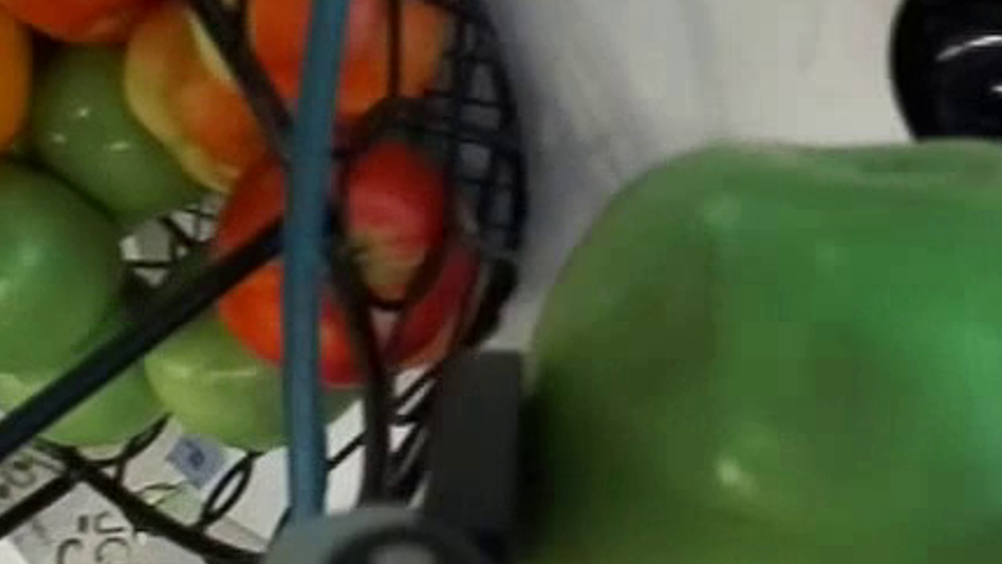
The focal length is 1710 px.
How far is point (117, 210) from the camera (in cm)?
54.7
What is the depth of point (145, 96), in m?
0.50
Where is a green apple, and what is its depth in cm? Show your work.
Position in the image: (94, 145)
Edges: (52, 58), (144, 217)
Span in pixels = √((144 − 52)² + (217 − 58)²) = 184 px
Real span ≈ 5.7 cm
Distance = focal length × real span ÷ span in pixels = 1710 × 5.7 ÷ 184 = 53.0 cm
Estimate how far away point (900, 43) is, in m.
0.36
